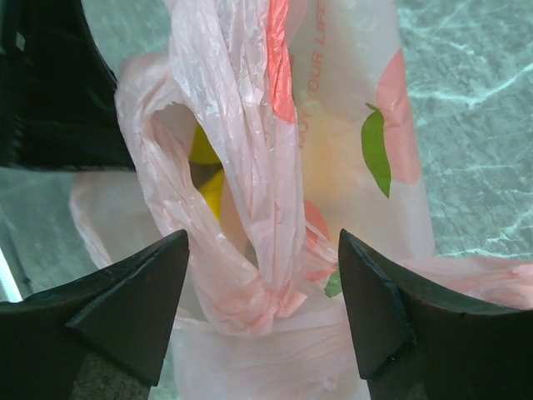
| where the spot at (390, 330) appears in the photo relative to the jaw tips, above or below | below |
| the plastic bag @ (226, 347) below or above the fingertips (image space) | below |
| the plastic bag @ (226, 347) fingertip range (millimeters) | 162 |
